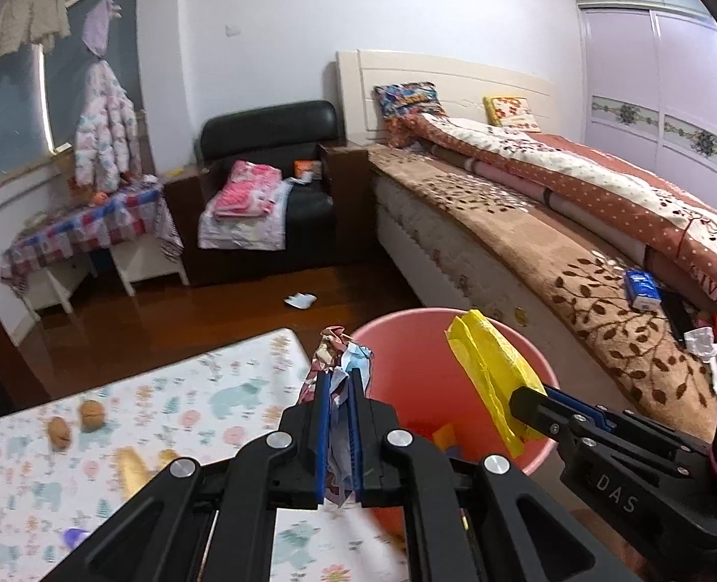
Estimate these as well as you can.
is point column 291, row 461 behind point column 457, row 531 depth-wise
[a] Yes [b] No
a

What is the direct line distance between point column 400, row 120 and point column 291, row 461?
[a] 1.2 metres [b] 0.8 metres [c] 1.7 metres [d] 2.5 metres
c

the depth at point column 210, row 179?
[a] 1.3 metres [b] 4.4 metres [c] 2.4 metres
a

Between point column 126, row 293 and point column 210, row 179, what's the distance?
[a] 0.5 metres [b] 0.8 metres
b

Roughly how far is point column 457, row 531 from point column 566, row 207 in the actual scene?
[a] 0.5 metres [b] 0.8 metres [c] 0.4 metres [d] 1.2 metres
b

